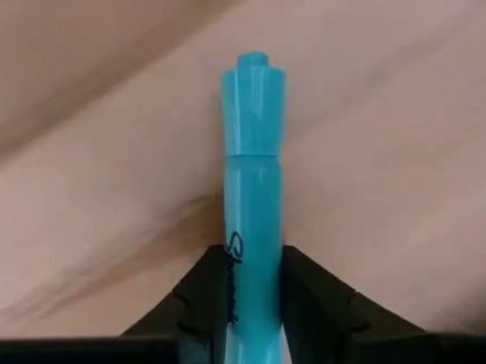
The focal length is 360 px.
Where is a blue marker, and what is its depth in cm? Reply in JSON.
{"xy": [252, 83], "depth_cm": 9.1}
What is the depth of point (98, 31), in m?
0.109
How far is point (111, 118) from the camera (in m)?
0.110
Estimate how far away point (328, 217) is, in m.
0.113
